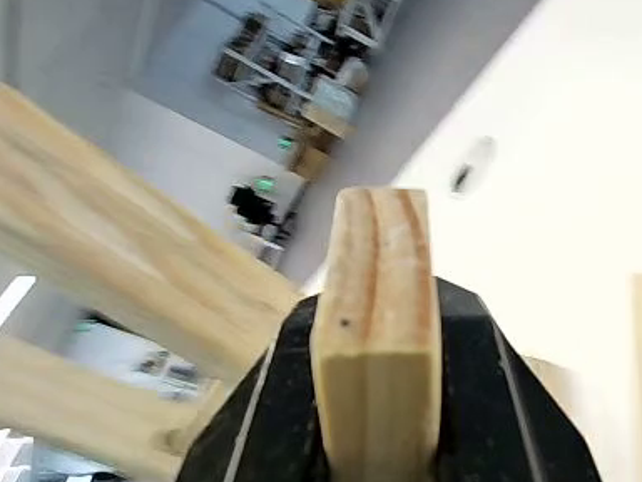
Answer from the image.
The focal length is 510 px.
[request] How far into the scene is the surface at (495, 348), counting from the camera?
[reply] 6.6 cm.
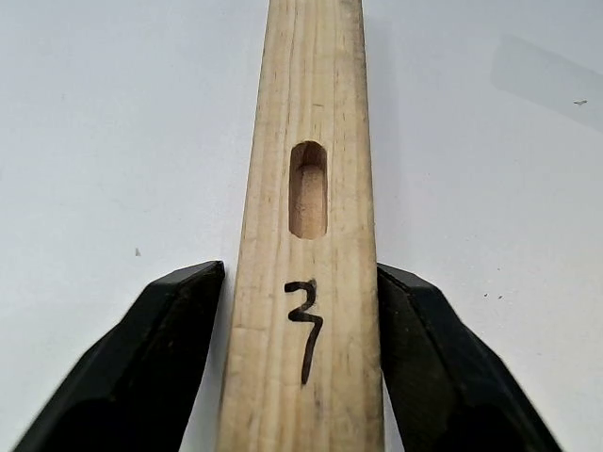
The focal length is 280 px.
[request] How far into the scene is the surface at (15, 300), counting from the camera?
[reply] 9.4 cm.
